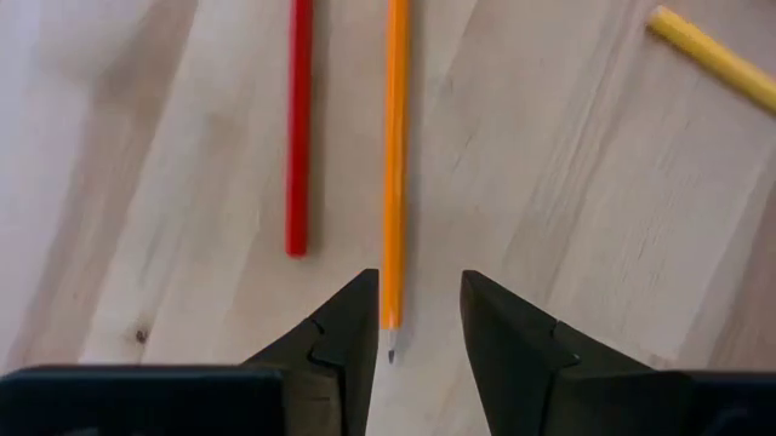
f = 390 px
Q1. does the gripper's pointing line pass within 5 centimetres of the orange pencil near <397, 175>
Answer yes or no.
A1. yes

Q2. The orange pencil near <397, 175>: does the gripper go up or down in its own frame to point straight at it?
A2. up

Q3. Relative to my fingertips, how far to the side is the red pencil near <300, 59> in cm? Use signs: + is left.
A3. 4.1

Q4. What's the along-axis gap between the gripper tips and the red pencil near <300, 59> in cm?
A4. 4.6

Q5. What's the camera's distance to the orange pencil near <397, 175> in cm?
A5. 14.1

